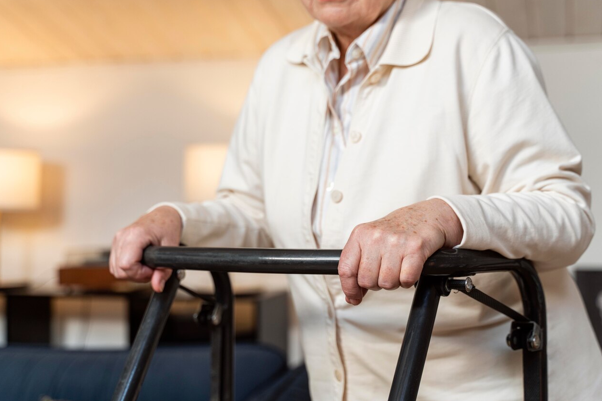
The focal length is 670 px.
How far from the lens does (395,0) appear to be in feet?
3.38

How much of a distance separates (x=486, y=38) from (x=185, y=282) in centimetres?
60

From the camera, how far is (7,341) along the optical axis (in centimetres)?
431

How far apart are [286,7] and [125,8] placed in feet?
3.30

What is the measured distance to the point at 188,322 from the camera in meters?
4.11

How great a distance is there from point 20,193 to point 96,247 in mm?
696

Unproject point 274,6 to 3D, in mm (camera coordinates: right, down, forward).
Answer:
(-154, -1116, 3828)

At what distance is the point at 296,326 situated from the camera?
450cm

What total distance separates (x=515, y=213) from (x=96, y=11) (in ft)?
12.7

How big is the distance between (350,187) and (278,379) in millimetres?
1455

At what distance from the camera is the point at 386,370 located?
0.98m

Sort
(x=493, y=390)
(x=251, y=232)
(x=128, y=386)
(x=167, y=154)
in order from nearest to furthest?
(x=128, y=386)
(x=493, y=390)
(x=251, y=232)
(x=167, y=154)

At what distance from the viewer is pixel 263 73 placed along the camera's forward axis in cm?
120

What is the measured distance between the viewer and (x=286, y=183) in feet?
3.50

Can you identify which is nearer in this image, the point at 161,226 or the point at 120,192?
the point at 161,226

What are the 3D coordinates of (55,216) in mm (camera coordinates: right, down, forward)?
(-1797, 116, 4885)

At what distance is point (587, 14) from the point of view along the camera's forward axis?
145 inches

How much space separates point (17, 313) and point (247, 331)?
1559 millimetres

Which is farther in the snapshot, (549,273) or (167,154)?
(167,154)

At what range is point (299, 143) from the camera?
1064mm

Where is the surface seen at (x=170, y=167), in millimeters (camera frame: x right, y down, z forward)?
(-918, -229, 4688)

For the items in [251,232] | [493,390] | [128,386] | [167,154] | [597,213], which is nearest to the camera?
[128,386]

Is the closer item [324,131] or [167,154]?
[324,131]
